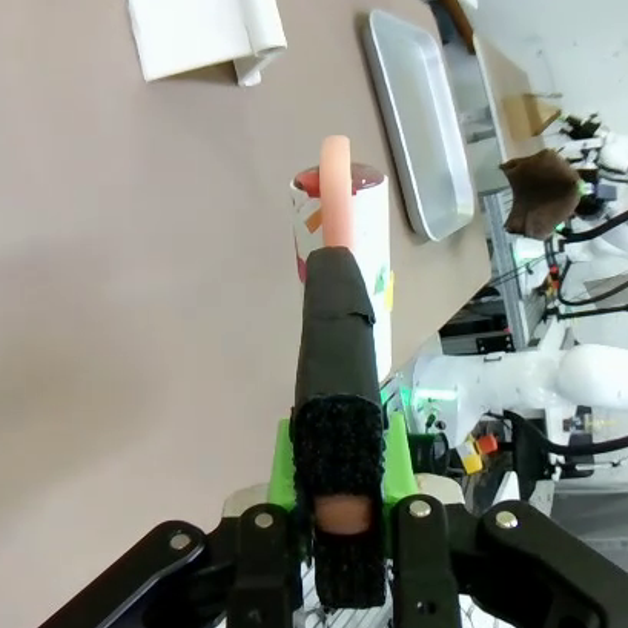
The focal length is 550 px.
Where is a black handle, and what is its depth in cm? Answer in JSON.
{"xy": [335, 360], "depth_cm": 13.1}
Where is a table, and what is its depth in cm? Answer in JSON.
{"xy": [14, 267], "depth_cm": 28.7}
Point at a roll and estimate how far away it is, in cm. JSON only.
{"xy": [178, 14], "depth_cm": 37.7}
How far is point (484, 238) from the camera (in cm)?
113.9
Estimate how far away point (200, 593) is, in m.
0.101
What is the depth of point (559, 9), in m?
3.393
